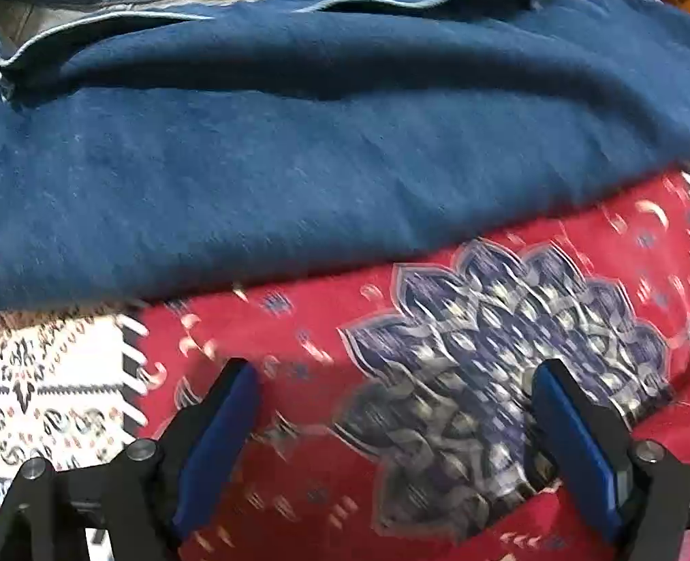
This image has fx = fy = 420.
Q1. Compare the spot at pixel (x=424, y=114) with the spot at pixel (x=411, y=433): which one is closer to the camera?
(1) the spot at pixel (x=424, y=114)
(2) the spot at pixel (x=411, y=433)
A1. (2)

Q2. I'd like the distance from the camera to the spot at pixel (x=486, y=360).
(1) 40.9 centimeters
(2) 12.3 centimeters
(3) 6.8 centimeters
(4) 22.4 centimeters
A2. (2)

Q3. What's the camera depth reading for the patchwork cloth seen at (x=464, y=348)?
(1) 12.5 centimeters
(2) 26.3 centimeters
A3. (1)

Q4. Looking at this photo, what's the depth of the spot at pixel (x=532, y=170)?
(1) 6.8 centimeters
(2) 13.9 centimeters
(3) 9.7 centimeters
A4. (2)

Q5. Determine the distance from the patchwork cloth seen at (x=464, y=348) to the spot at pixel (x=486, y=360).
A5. 0.8 centimeters.

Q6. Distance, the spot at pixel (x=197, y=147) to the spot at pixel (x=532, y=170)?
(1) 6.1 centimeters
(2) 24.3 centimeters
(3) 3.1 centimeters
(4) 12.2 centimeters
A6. (4)

